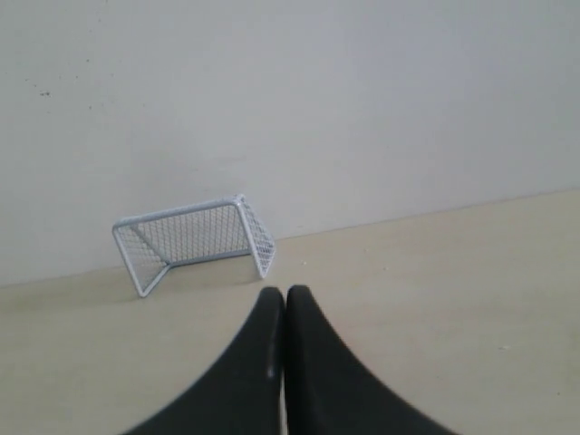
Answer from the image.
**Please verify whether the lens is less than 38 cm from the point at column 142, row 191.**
nope

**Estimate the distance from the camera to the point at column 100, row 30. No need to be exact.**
68 cm from the camera.

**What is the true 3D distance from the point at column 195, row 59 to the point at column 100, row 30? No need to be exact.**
~15 cm

